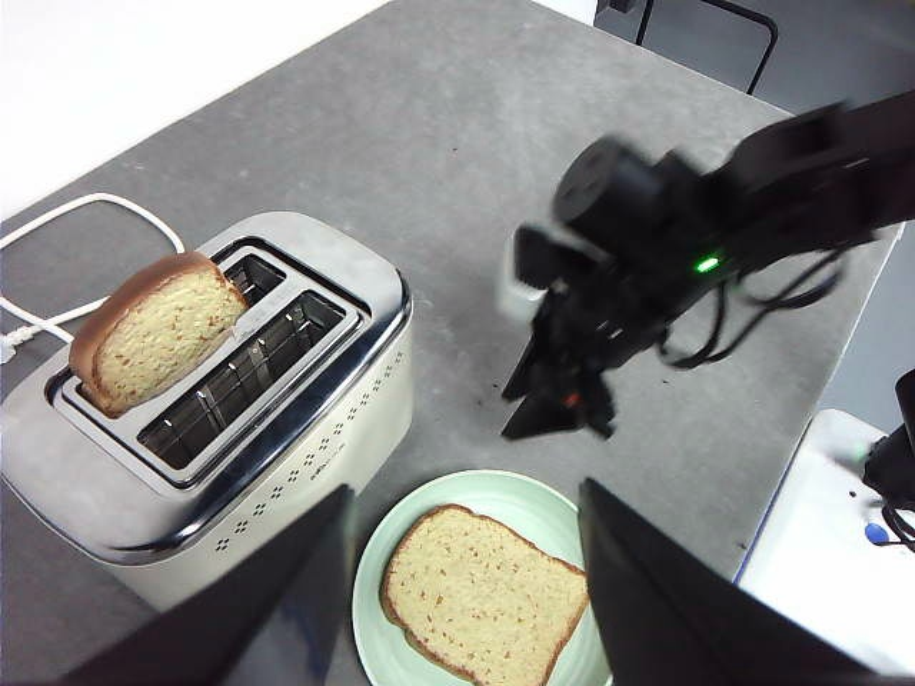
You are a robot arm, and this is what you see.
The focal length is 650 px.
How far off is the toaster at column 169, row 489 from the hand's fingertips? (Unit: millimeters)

283

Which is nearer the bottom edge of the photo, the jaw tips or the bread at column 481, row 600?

the bread at column 481, row 600

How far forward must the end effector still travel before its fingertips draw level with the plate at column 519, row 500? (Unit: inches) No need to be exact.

14

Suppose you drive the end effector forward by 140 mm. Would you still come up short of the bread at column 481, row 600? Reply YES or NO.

YES

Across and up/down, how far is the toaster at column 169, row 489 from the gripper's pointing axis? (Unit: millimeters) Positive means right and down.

[-161, 125]

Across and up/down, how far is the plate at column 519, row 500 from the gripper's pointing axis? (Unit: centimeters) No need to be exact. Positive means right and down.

[4, 25]

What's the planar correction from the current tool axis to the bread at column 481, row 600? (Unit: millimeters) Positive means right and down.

[8, 272]

